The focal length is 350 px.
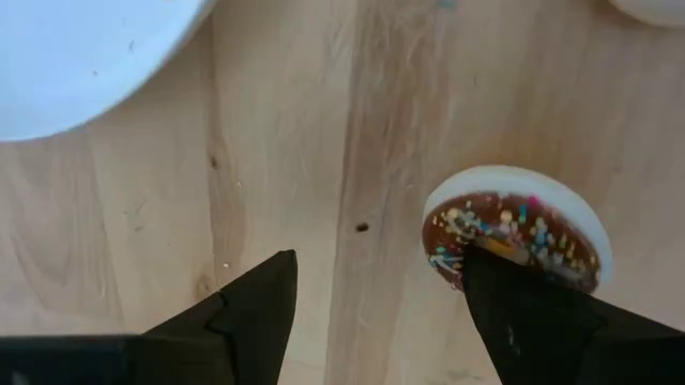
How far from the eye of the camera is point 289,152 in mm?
121

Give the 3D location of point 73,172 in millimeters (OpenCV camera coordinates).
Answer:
(-108, -9, 136)

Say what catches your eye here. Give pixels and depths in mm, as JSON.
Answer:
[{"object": "tiny brown sprinkled donut", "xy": [518, 231], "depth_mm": 94}]

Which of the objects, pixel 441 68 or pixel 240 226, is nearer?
pixel 441 68

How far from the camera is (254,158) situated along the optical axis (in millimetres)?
123

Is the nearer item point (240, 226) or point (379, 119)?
point (379, 119)

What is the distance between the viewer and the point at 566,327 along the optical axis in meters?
0.063

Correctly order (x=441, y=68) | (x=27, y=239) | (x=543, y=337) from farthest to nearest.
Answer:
(x=27, y=239) → (x=441, y=68) → (x=543, y=337)

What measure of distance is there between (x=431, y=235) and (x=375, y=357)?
0.243 ft

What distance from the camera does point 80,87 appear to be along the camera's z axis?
0.337ft

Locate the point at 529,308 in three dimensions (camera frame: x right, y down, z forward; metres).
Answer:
(0.039, 0.024, 0.073)

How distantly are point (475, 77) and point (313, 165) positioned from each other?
0.194 ft

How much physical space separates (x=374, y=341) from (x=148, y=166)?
0.116 m

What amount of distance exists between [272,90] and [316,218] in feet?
0.157

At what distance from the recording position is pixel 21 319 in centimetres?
17.4

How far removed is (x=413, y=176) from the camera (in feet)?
0.388

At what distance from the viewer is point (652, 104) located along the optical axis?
0.100 metres

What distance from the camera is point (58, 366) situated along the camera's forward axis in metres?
0.036
